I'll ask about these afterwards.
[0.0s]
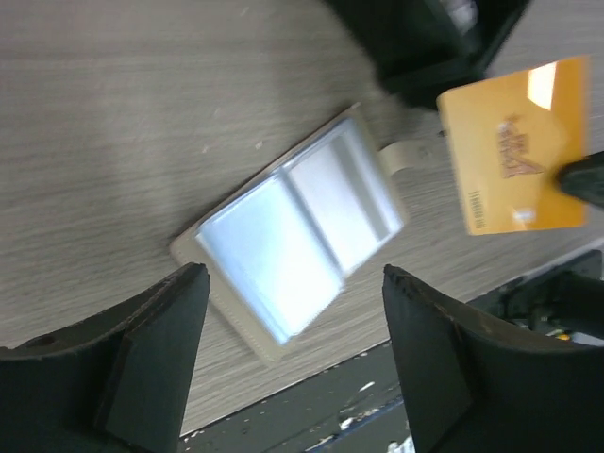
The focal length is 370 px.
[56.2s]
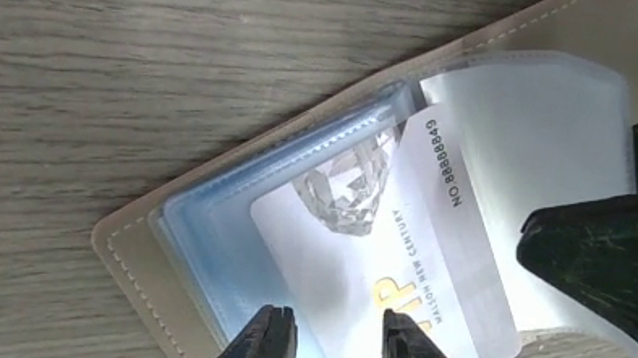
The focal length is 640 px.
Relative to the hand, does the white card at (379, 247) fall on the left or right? Right
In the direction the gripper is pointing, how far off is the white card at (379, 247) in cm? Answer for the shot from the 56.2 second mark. 2.2 centimeters
